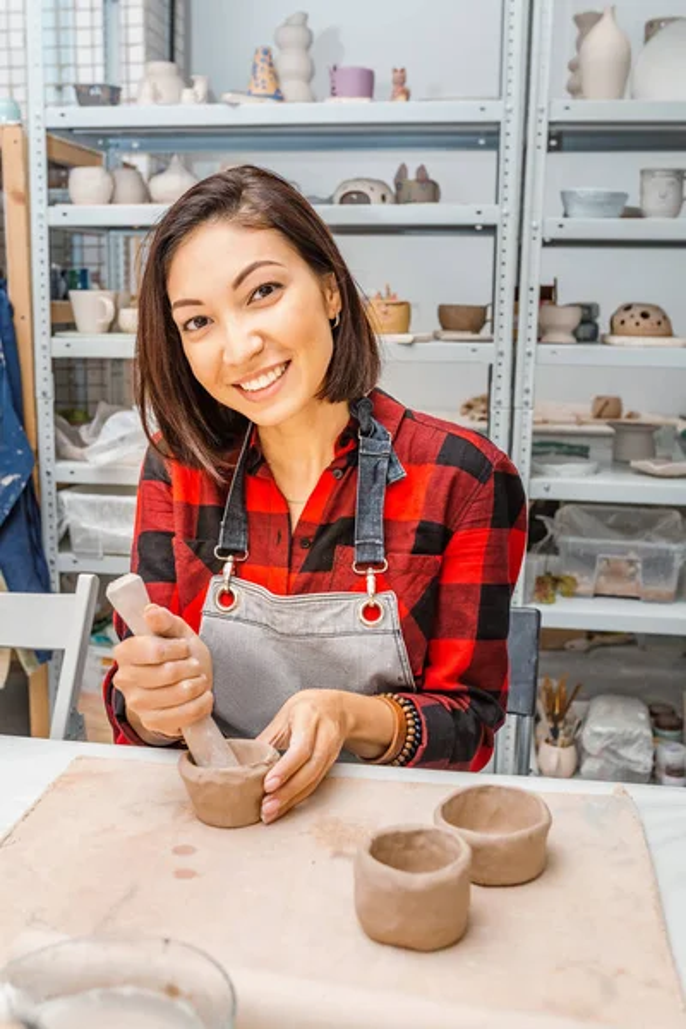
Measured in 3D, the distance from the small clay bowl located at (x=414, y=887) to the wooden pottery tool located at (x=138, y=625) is 0.35 m.
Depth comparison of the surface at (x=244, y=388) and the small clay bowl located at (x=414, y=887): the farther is the surface at (x=244, y=388).
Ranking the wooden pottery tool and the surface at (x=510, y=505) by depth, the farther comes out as the surface at (x=510, y=505).
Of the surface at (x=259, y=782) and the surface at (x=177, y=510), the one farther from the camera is the surface at (x=177, y=510).
